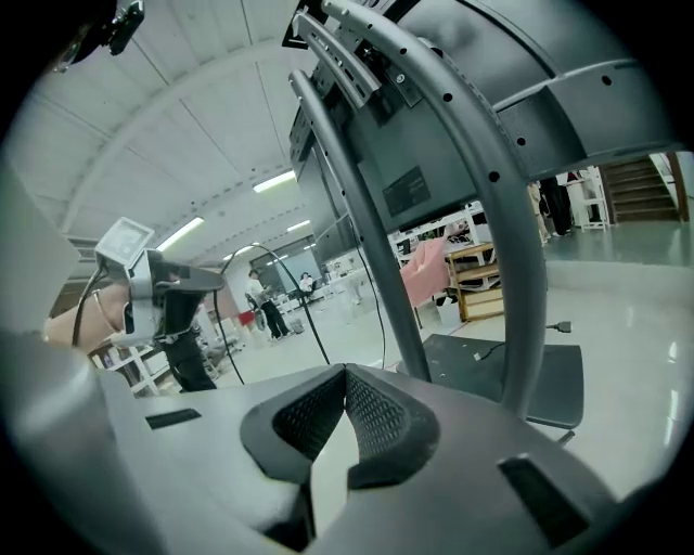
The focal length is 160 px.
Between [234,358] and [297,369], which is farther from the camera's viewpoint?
[234,358]

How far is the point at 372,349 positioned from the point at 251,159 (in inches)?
118.57

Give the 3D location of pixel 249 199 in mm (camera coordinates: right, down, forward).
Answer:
(-1952, -1659, 2809)

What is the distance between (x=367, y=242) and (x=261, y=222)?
468.0cm

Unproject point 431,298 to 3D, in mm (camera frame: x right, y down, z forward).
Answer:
(1273, 243, 2344)

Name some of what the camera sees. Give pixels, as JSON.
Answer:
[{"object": "cable", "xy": [303, 296]}]

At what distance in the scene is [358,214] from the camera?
0.894 feet

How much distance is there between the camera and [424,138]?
0.195m

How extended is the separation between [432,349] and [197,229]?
431.0 centimetres

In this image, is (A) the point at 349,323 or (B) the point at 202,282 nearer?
(B) the point at 202,282

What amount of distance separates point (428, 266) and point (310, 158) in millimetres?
1540

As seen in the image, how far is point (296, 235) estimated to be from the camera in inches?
200.81

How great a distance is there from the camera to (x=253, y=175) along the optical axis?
2.173m

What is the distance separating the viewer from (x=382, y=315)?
100.14 inches

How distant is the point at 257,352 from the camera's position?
116.13 inches

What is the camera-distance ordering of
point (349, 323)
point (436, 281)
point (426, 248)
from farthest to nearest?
point (349, 323) → point (426, 248) → point (436, 281)

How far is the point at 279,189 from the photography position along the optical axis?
2.949 metres

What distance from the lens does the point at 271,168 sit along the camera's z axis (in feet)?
7.382
